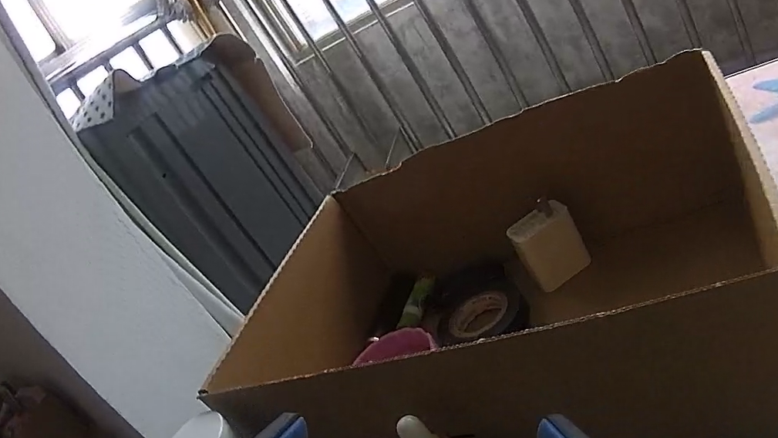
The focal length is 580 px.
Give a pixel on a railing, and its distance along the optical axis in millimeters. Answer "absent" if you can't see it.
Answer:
column 567, row 11, 1507 mm
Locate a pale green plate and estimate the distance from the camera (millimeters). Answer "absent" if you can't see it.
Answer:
absent
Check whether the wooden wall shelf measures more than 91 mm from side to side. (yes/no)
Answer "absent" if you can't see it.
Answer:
absent
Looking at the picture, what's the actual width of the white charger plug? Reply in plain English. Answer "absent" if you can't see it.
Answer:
The white charger plug: about 46 mm.
